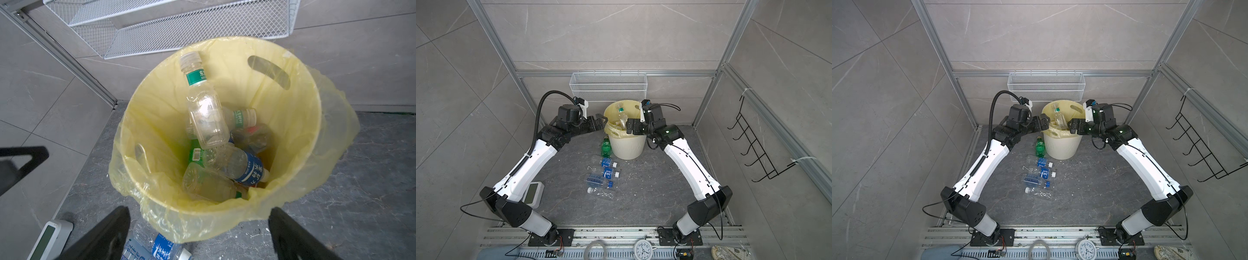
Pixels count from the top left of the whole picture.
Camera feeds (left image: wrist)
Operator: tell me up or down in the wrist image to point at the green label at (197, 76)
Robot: up
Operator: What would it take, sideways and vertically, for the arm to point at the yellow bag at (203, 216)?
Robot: 0.2in to the right, 1.5in down
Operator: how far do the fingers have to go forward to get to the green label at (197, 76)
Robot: 8.1in
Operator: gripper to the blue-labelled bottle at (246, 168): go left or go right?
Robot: right
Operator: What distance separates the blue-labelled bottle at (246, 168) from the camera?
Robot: 11.4in
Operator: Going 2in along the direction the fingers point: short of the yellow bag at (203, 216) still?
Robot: no
